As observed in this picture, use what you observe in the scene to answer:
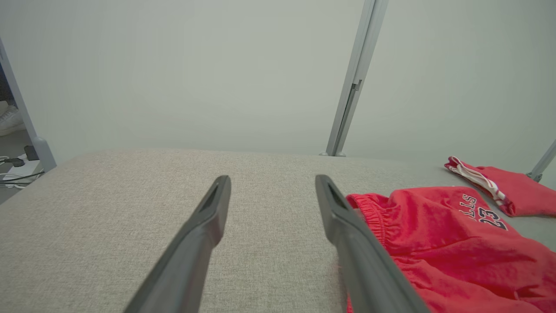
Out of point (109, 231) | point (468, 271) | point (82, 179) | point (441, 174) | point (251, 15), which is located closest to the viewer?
point (468, 271)

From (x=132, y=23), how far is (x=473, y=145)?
126.8cm

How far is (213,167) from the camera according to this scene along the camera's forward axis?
37.1 centimetres

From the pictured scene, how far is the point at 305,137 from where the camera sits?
2.507 ft

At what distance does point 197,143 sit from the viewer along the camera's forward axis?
728 millimetres

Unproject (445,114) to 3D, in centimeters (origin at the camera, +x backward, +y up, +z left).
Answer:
(-77.9, 19.2, -62.6)

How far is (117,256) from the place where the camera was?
203 millimetres

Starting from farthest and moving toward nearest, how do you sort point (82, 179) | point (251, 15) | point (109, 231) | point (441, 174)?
point (251, 15) → point (441, 174) → point (82, 179) → point (109, 231)

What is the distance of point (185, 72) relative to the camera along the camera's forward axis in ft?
2.014

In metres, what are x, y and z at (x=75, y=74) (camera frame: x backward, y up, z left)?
(-0.577, 0.259, 0.573)

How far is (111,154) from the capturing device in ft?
1.288

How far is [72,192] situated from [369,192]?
1.428ft

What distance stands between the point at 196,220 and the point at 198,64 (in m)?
0.646

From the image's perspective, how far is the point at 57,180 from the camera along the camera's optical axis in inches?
12.15

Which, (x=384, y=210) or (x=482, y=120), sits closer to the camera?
(x=384, y=210)

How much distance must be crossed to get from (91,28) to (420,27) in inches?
36.33

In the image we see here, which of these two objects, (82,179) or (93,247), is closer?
(93,247)

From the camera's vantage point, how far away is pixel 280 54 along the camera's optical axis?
2.035 ft

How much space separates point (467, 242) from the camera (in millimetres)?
202

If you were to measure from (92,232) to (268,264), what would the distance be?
7.65 inches

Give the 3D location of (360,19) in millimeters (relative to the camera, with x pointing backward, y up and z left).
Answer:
(-598, 419, -235)

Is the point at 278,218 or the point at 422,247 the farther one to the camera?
the point at 278,218

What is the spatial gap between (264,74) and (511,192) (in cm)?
63.3
